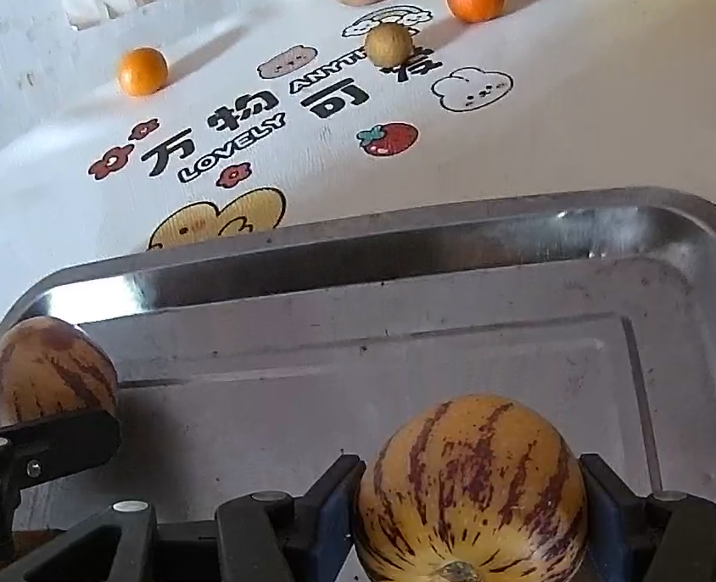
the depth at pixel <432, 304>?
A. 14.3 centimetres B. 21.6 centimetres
B
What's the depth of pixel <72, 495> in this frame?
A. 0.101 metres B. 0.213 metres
B
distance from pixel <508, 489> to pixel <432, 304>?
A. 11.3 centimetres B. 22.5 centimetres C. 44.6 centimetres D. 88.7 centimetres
A
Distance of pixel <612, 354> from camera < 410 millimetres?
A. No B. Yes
B
